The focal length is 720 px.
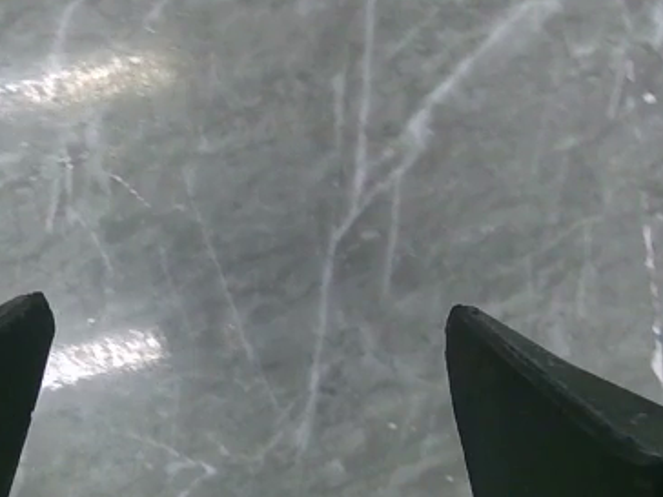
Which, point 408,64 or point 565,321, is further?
point 565,321

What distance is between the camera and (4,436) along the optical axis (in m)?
0.12

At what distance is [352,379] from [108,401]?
0.12 m

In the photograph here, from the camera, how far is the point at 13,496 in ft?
1.09

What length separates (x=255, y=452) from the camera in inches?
13.92

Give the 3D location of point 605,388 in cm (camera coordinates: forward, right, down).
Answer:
(10.1, 3.7, 1.9)

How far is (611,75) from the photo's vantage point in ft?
1.18

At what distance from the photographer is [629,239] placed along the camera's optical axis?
378mm

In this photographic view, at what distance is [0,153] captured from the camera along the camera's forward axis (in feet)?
1.00

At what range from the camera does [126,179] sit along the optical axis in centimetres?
31.8

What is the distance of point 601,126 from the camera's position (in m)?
0.36

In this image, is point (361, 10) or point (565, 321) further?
point (565, 321)

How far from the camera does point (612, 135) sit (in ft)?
1.20

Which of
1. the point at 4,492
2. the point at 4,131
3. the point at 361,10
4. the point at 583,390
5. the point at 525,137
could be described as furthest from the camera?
the point at 525,137

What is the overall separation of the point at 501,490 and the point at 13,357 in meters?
0.09

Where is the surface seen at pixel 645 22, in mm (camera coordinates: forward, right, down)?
(360, 154, -111)

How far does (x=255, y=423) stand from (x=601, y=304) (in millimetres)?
188

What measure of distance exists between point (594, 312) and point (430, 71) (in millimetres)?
152

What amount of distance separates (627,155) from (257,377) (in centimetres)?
21.6

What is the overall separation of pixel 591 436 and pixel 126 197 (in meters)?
0.27

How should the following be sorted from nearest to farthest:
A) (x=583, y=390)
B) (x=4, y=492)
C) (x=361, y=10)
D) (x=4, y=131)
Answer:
(x=583, y=390), (x=4, y=492), (x=4, y=131), (x=361, y=10)

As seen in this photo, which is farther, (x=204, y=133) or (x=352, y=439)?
(x=352, y=439)

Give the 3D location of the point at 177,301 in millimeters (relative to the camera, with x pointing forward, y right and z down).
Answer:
(333, -73, 25)
